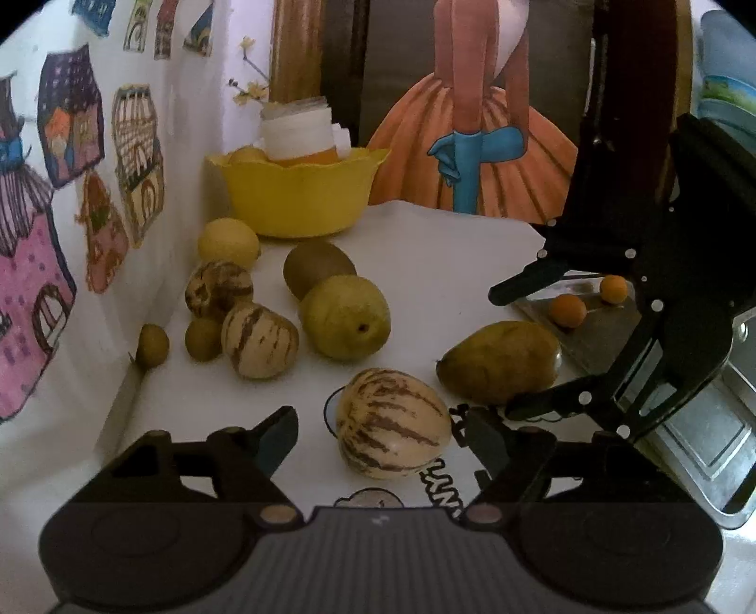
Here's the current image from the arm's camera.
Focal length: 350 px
Estimate the width of the striped melon near [392, 421]: is it below 100 mm? Reply YES or NO. YES.
Seen from the camera, does the striped melon near [392, 421] have to move closer or farther to get over to the green pear near [345, 314]? farther
From the green pear near [345, 314], which vertical direction in the image leads to the striped melon near [392, 421]? Say up or down. down
To reach the yellow bowl near [300, 201], which vertical direction in the picture must the striped melon near [392, 421] travel? up
The green pear near [345, 314] stays put while the yellow bowl near [300, 201] is moved to it. Is that move closer to the camera or farther from the camera? closer
From what you can see, is the green pear near [345, 314] narrow enough to fit between fingers opened to 70 mm? Reply YES or NO. YES.
